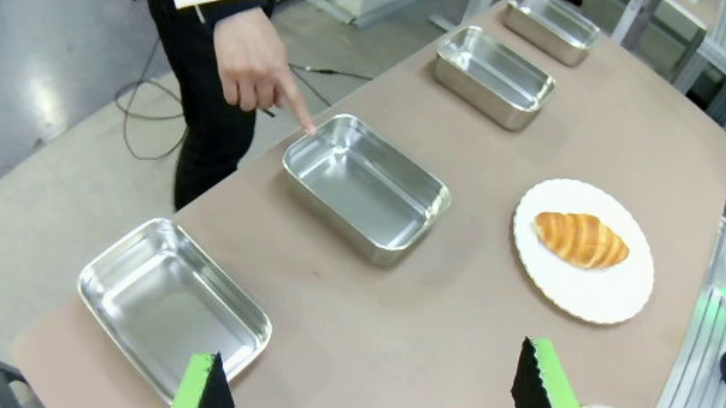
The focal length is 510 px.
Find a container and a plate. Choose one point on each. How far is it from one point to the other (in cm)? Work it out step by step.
Container: pixel (367, 187), depth ≈ 64.2 cm
Plate: pixel (589, 296), depth ≈ 59.4 cm
Gap in the image plane ≈ 31.3 cm
Depth gap = 64.2 − 59.4 = 4.8 cm
Distance = √(gap in the image plane² + depth gap²) = √(31.3² + 4.8²) = 31.7 cm
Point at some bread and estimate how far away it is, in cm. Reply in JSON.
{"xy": [580, 240], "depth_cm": 60.7}
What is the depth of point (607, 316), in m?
0.58
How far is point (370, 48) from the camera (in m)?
2.20
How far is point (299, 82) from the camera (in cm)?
201.9
